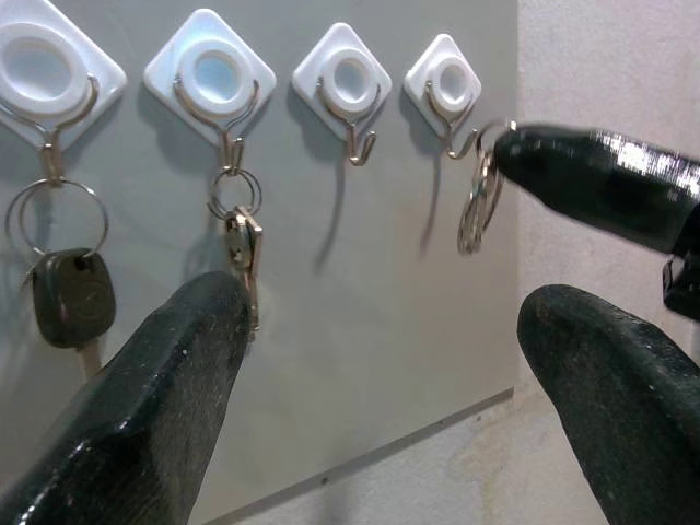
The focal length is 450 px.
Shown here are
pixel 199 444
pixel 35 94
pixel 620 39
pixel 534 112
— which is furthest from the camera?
pixel 620 39

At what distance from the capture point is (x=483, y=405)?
29.4 centimetres

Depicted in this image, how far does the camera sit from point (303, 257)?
206 mm

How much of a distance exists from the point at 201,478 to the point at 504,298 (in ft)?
0.800

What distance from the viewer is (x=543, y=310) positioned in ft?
0.297

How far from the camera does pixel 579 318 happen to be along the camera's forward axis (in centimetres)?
8.0

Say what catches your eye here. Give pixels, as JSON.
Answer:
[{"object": "silver key ring", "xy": [477, 207]}]

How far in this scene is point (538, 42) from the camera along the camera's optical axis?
0.909 ft

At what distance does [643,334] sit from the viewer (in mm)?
71

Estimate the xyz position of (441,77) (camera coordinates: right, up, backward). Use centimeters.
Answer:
(4.4, 9.5, -22.8)

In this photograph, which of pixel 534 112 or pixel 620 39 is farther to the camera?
pixel 620 39

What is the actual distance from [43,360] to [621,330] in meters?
0.179

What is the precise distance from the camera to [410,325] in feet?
0.807

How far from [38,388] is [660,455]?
7.27 inches

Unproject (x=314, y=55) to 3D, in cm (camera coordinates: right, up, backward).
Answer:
(-1.7, 8.9, -19.1)

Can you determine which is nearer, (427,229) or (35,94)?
(35,94)

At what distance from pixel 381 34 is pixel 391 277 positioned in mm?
119

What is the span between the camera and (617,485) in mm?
70
